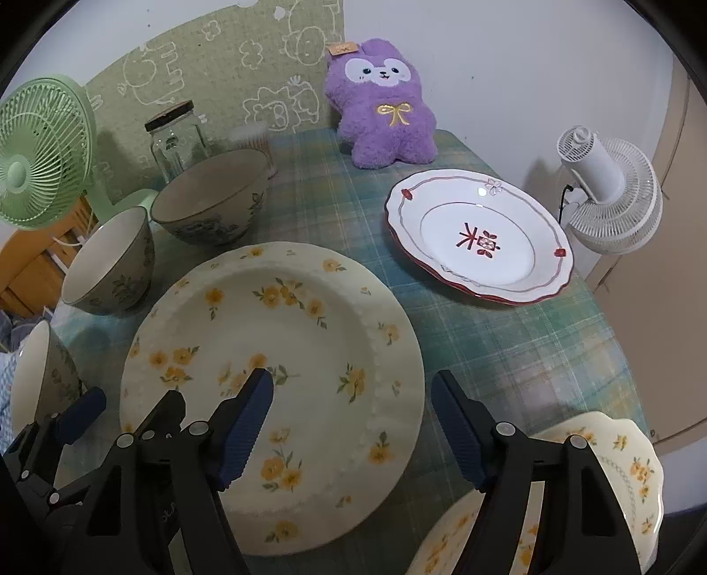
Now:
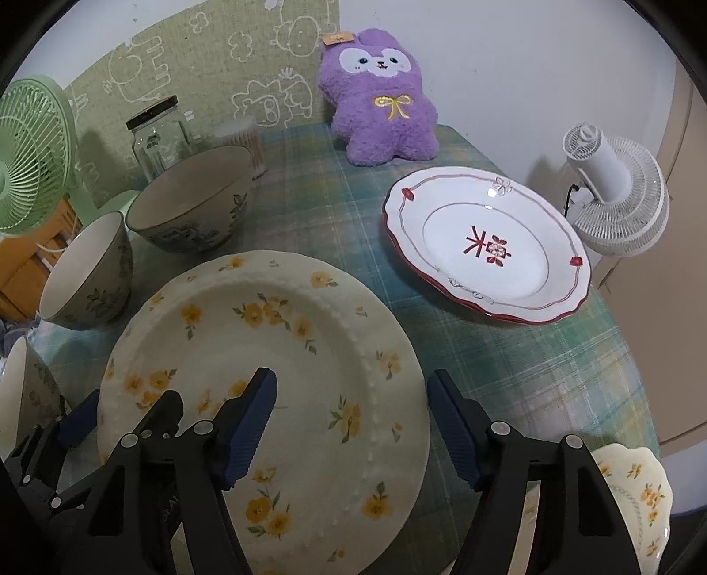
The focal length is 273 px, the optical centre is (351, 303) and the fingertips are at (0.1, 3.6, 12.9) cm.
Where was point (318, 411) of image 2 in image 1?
[328, 376]
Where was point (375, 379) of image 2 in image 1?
[377, 345]
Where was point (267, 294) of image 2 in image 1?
[283, 279]
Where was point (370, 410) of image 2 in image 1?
[373, 371]
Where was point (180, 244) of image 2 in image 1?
[202, 237]
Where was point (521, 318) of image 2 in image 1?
[505, 298]
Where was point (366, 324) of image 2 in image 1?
[370, 301]
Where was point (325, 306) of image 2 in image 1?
[335, 286]
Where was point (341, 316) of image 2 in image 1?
[348, 295]
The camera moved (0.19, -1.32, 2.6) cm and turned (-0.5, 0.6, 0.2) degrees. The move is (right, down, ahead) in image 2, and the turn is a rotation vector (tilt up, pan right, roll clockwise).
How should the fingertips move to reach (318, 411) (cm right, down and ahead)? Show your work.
Match in image 1: (328, 376)
Lens distortion: too large to triangulate
Depth ≈ 13.5 cm
Right of the camera ≈ -1.7 cm
Down from the camera ≈ 5.7 cm
From the fingertips = (right, down, depth) - fingertips = (-1.7, 5.7, 13.5) - (0.1, 3.6, 12.9) = (-1.8, 2.1, 0.6) cm
If I closed now, would that point be between the fingertips? no
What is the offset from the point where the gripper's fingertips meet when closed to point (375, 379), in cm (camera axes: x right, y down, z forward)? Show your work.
Match in image 1: (377, 345)
Lens distortion: small
Corrected for the turn = (377, 345) rotated by (0.5, -0.6, -0.2) degrees = (374, 342)
Shift in y = 342 - 379 = -37 px
Pixels from centre = 342 - 303 = 39 px
Depth = (focal length · move down - pixels from centre · move ahead) / shift = (273 · (-1.32) - 39 · 2.6) / (-37) = (-360.36 - 101.4) / (-37) = -461.76 / (-37) = 12.5 cm
Right of the camera = (x - centre x) · depth / focal length = (375 - 351) · 12.5 / 273 = 1.1 cm
Down from the camera = (y - centre y) · depth / focal length = (379 - 303) · 12.5 / 273 = 3.5 cm
From the fingertips = (right, down, depth) - fingertips = (1.1, 3.5, 12.5) - (0.1, 3.6, 12.9) = (1.0, -0.1, -0.4) cm
If I closed now, would that point be between the fingertips? yes
